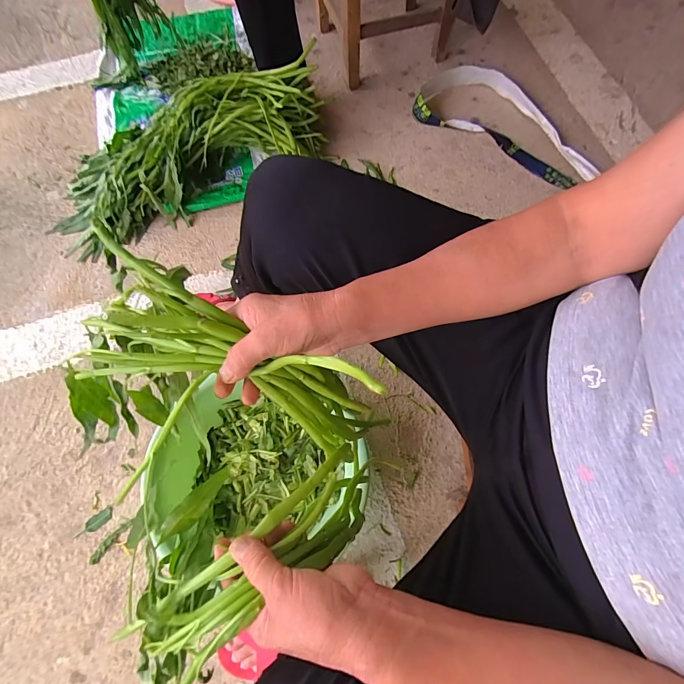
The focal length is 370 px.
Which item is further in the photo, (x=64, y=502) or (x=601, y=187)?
(x=64, y=502)

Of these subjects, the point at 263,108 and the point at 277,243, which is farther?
the point at 263,108

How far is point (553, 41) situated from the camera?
105.0 centimetres

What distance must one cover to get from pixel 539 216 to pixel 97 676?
2.899ft

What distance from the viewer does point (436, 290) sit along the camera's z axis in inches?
11.85

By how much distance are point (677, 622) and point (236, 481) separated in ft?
1.88

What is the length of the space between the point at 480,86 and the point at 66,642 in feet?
4.86

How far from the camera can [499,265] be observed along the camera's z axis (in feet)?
0.98

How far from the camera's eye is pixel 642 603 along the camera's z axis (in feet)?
0.72

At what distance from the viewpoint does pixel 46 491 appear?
65.8 cm

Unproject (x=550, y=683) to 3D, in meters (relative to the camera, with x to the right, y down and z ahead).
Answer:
(0.122, 0.200, 0.215)

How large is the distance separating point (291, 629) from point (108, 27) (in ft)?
3.65

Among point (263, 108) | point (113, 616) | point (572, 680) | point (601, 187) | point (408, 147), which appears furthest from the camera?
point (408, 147)

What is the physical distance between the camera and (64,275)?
2.543 feet

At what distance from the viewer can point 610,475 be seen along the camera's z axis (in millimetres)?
226

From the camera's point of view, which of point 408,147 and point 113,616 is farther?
point 408,147

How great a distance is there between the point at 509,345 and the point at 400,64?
41.00 inches

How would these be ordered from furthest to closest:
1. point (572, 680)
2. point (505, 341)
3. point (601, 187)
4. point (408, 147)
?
point (408, 147)
point (505, 341)
point (601, 187)
point (572, 680)

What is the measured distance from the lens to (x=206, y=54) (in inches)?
36.91

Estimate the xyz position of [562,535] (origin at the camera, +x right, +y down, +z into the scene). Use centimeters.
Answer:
(15.8, 13.8, 26.2)

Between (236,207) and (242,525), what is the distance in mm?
662

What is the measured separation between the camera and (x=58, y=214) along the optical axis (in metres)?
0.82

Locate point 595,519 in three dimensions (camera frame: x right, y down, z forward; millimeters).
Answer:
(160, 112, 232)
